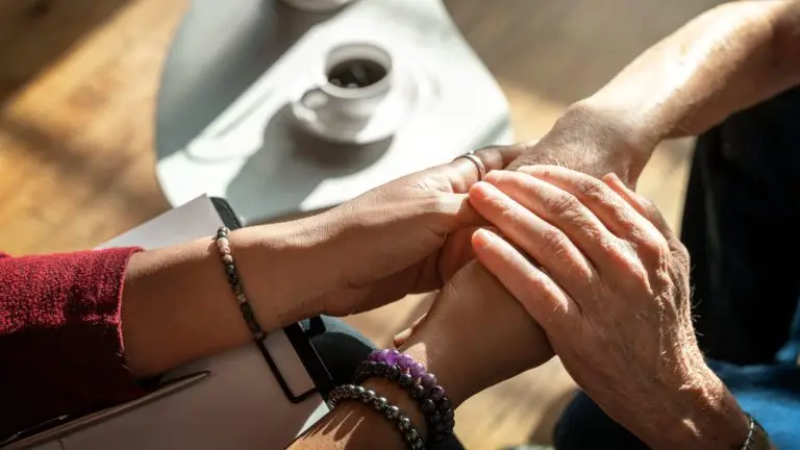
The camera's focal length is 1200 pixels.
<question>between the purple beaded bracelet near x=415, y=388 and the white coffee cup near x=346, y=91 which is further from camera</question>
<answer>The white coffee cup</answer>
<question>In the real world, how long is the white coffee cup near x=346, y=91?</question>
<answer>3 inches</answer>
<question>Longest side of the beaded bracelet near x=236, y=283 — how long?</question>
<answer>3 inches</answer>
